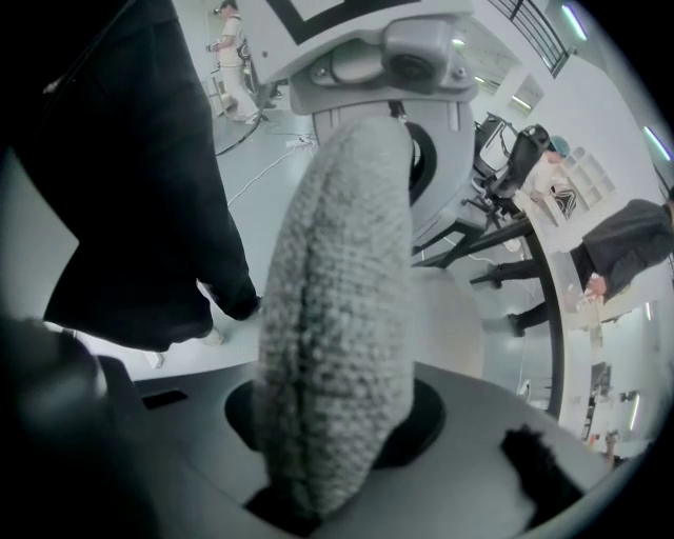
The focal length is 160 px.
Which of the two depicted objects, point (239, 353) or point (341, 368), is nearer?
point (341, 368)

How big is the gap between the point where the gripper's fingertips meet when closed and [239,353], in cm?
79.9

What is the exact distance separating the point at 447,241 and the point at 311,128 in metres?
1.925

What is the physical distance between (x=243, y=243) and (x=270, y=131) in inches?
62.35

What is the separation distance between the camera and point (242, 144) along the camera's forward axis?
125.4 centimetres

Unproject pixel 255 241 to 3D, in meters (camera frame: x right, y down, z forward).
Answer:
(-0.513, -0.170, 0.880)

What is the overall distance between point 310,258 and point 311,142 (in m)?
1.875

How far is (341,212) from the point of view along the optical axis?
0.064 meters

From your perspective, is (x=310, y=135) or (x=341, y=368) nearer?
(x=341, y=368)

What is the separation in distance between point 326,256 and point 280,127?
2.318 metres

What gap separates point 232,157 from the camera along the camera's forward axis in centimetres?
115.4

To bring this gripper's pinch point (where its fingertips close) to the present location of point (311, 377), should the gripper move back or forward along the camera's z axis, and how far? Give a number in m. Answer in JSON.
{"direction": "back", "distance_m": 0.055}

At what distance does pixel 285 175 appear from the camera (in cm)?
113.0

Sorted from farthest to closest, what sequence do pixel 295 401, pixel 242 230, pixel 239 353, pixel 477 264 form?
pixel 477 264
pixel 242 230
pixel 239 353
pixel 295 401

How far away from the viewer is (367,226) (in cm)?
6.4

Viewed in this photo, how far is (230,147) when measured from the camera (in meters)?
1.223

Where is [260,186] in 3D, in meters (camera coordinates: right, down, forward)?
(-0.605, -0.631, 1.047)

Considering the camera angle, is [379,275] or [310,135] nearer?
[379,275]

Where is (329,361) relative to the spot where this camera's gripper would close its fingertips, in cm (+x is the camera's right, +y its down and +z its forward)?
(0.3, -1.9, -5.4)

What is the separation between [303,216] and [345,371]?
64 mm

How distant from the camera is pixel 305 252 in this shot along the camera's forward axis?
6.1cm

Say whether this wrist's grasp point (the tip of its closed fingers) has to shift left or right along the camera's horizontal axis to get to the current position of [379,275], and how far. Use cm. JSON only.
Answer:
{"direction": "right", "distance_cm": 2.2}

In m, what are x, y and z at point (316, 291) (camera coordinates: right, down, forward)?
(-0.009, 0.008, 0.059)

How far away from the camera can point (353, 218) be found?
6.4cm

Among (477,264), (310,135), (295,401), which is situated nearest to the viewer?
(295,401)

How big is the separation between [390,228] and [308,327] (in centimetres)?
5.2

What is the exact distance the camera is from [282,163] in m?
1.179
